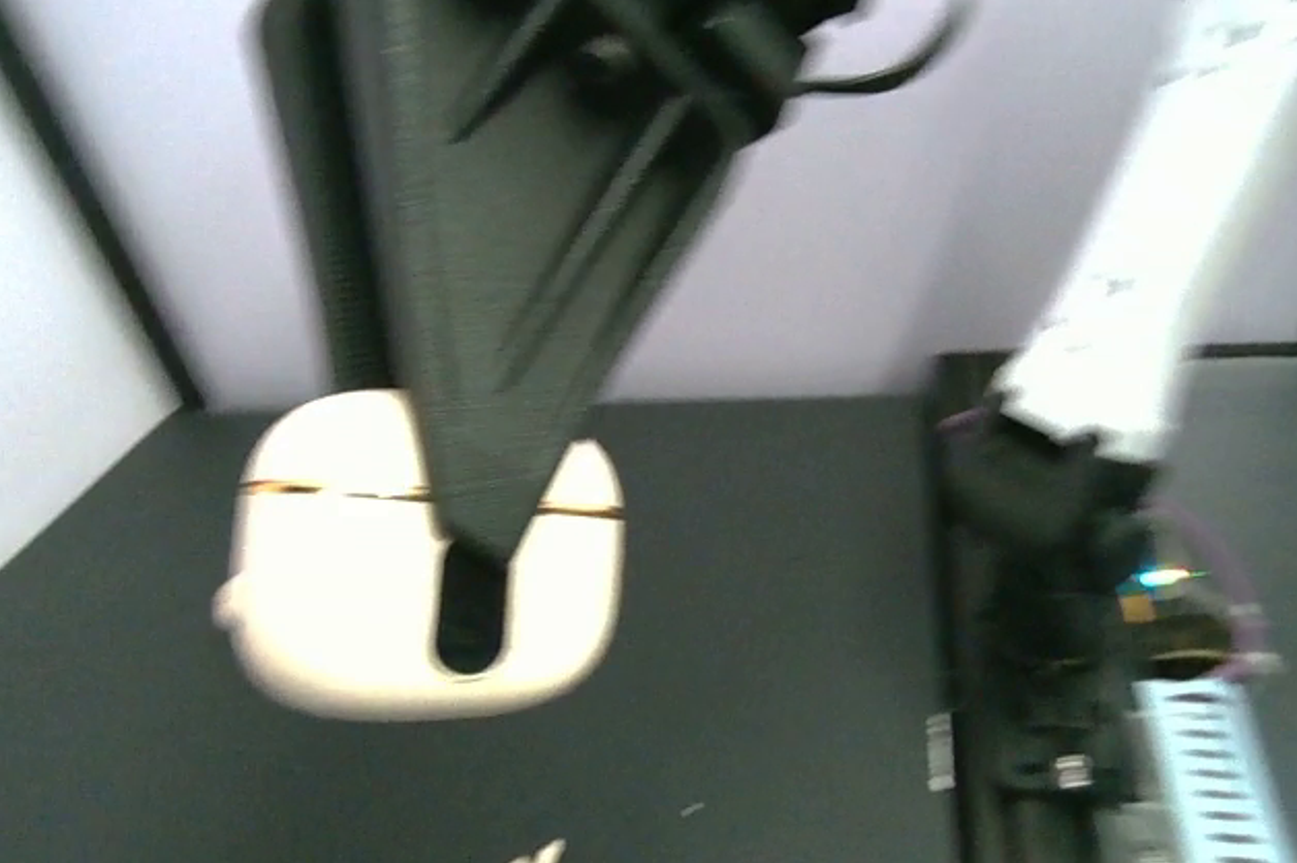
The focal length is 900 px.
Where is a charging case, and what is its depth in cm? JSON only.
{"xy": [325, 605], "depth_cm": 11.0}
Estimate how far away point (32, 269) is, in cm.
75.7
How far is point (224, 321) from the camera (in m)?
0.861
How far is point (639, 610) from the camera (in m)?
0.568
